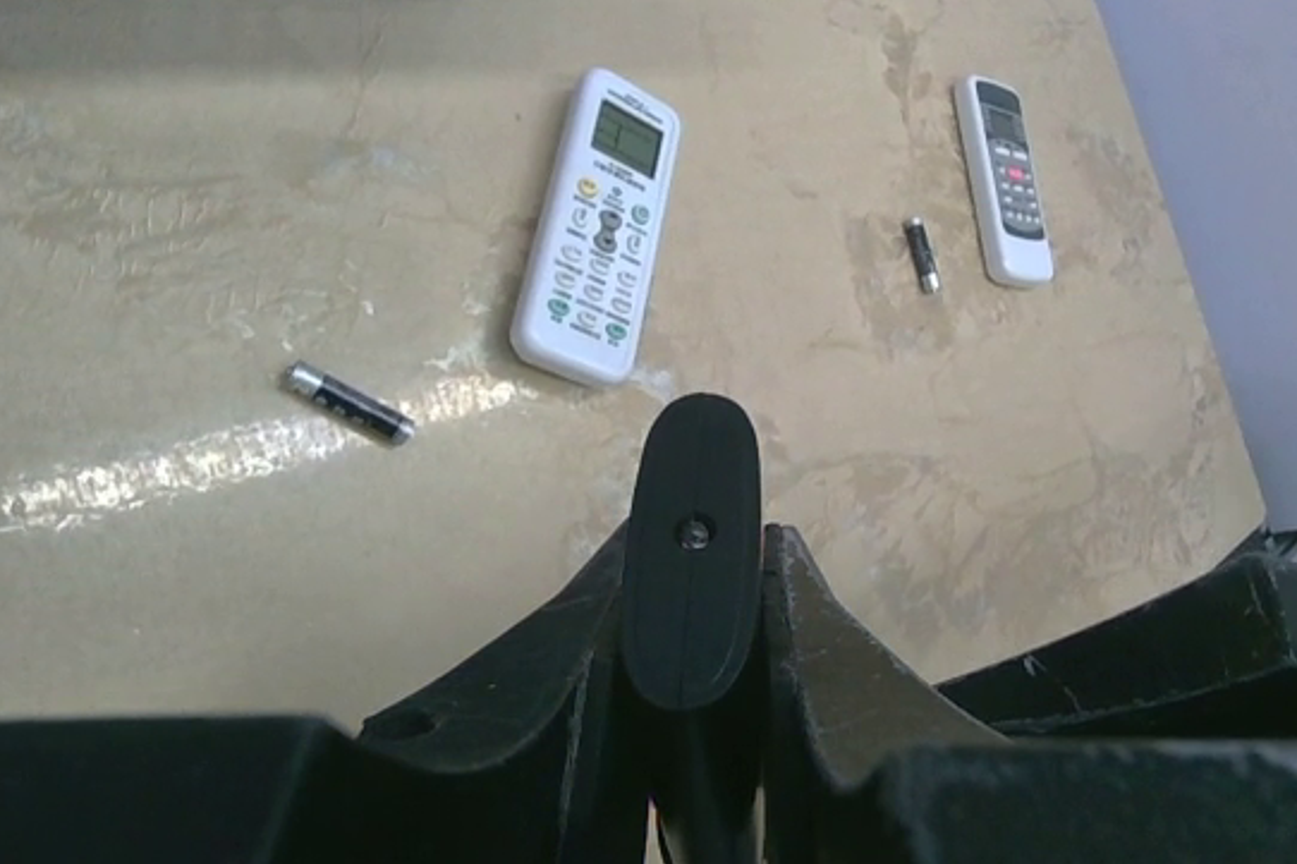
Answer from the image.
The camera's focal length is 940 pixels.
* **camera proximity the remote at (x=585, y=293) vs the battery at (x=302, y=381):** the battery
